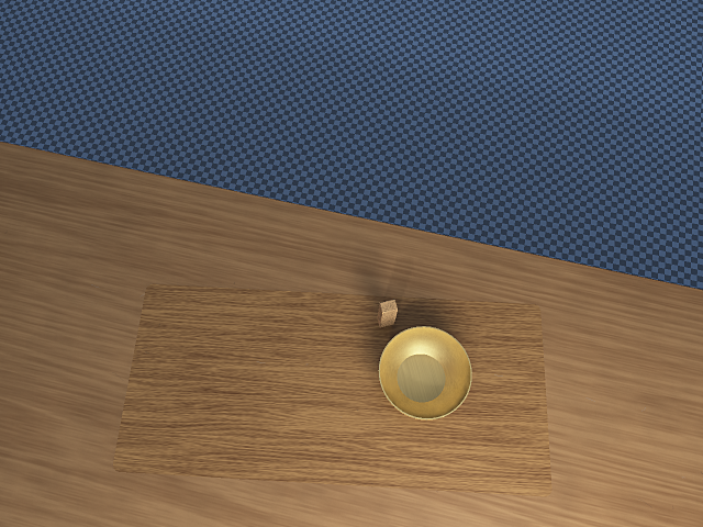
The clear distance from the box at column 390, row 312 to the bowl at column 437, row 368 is 2 cm.
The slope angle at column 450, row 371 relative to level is 41 degrees.
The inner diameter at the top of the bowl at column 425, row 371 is 11 cm.
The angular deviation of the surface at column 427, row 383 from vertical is 90 degrees.
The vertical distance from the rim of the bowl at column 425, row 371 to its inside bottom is 4 cm.
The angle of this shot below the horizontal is 69 degrees.
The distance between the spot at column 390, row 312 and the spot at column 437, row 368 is 10 cm.
